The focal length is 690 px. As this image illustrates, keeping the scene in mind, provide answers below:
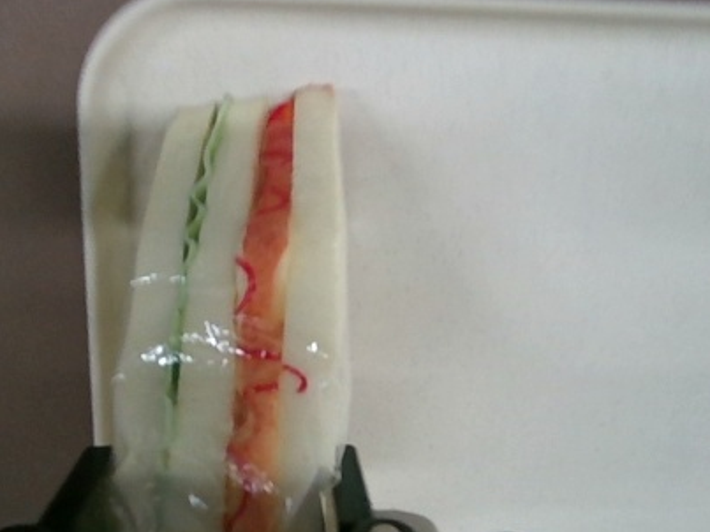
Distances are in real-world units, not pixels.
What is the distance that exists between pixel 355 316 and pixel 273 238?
70mm

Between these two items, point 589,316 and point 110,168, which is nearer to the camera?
point 110,168

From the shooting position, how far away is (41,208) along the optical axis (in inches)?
8.12

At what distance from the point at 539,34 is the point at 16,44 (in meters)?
0.154

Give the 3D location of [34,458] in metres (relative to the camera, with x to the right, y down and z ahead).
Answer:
(-0.110, 0.066, 0.227)

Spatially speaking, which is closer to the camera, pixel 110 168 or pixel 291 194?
pixel 291 194

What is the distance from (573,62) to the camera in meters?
0.204

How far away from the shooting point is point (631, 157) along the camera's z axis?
0.698 ft

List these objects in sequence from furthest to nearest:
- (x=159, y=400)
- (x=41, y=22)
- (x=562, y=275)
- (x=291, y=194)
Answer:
(x=562, y=275) → (x=41, y=22) → (x=291, y=194) → (x=159, y=400)

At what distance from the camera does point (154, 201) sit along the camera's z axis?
6.51 inches

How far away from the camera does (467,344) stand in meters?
0.224

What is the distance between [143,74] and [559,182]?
0.129m

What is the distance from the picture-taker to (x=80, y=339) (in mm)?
218

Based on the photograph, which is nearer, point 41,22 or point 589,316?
point 41,22

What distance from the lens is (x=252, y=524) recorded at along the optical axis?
13.2 centimetres

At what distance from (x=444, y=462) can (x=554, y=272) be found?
2.90 inches

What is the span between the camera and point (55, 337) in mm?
217

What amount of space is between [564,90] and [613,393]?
0.101m

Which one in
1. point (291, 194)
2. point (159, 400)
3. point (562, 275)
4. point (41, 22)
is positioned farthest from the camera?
point (562, 275)

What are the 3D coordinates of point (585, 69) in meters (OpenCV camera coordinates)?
(0.068, -0.058, 0.205)

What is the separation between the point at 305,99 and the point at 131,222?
0.067 meters

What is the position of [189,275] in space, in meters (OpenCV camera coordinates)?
(-0.037, 0.002, 0.150)

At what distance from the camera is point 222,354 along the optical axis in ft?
0.463
